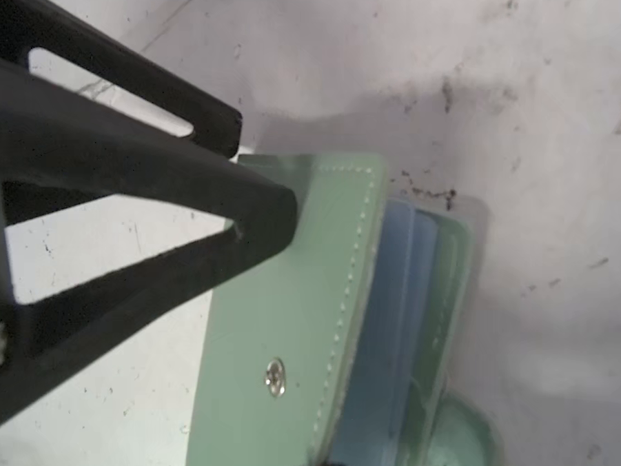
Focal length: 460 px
Out of the spot at pixel (225, 137) and the spot at pixel (418, 93), the one further from the camera is the spot at pixel (225, 137).
A straight line from the spot at pixel (225, 137) to the spot at pixel (418, 93) would be 2in long.
Ranking the spot at pixel (527, 265) and the spot at pixel (227, 55) by depth, the farther comes out as the spot at pixel (227, 55).
